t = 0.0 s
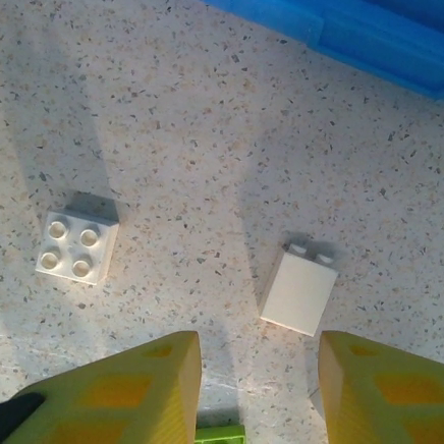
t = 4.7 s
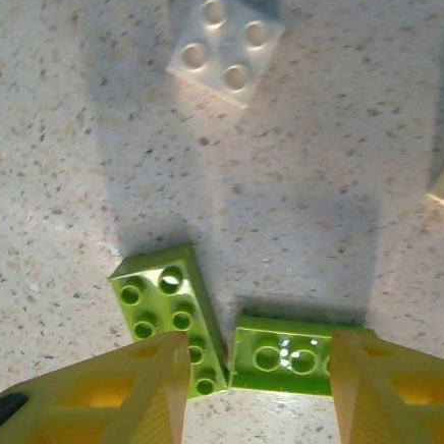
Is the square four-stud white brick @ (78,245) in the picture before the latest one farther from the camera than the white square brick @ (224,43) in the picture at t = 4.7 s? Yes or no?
Yes.
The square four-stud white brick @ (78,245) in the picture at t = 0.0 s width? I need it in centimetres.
3.5 centimeters.
